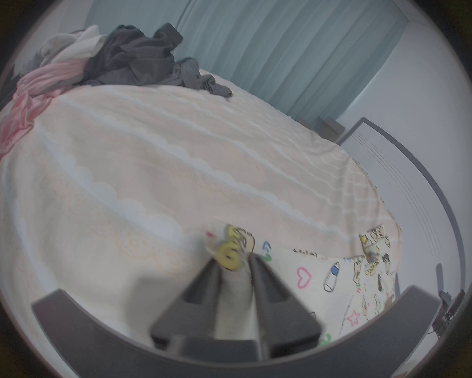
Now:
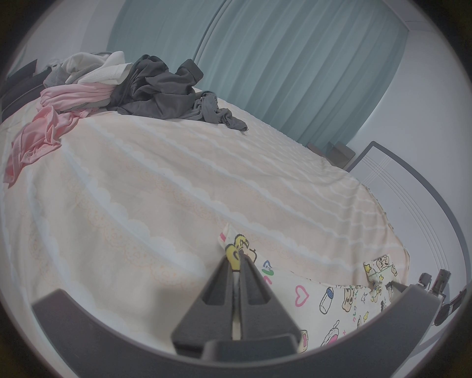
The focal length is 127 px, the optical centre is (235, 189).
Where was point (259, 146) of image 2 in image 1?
[246, 112]
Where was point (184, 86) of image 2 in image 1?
[162, 49]
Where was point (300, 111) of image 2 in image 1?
[289, 84]
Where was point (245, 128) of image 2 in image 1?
[230, 94]
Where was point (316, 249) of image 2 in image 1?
[311, 214]
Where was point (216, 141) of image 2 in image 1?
[198, 104]
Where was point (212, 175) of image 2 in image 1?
[192, 134]
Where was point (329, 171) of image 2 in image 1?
[318, 143]
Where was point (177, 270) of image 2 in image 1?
[147, 237]
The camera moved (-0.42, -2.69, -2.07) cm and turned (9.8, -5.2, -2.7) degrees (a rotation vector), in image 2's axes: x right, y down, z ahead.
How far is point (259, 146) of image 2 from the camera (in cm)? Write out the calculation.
In image 1: (246, 112)
Lens distortion: too large to triangulate
Depth by eye ≈ 40.0 cm
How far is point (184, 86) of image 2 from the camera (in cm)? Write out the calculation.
In image 1: (162, 49)
Lens distortion: too large to triangulate
Depth by eye ≈ 23.3 cm
